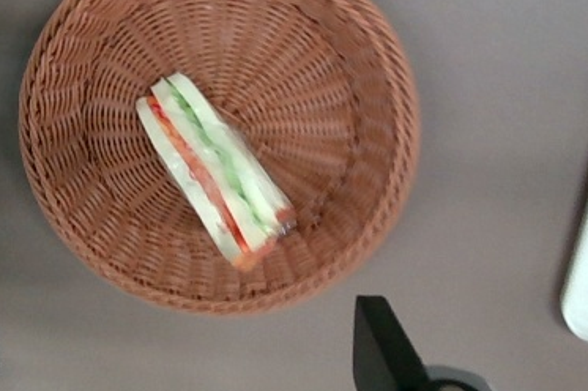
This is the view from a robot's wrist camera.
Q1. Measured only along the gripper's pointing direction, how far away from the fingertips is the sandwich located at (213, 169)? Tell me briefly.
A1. Around 25.4 centimeters forward.

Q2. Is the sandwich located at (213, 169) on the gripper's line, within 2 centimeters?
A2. No

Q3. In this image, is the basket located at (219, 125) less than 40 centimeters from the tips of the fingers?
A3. Yes

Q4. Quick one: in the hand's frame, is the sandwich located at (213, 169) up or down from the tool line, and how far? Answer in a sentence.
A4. Move 3.2 centimeters down.

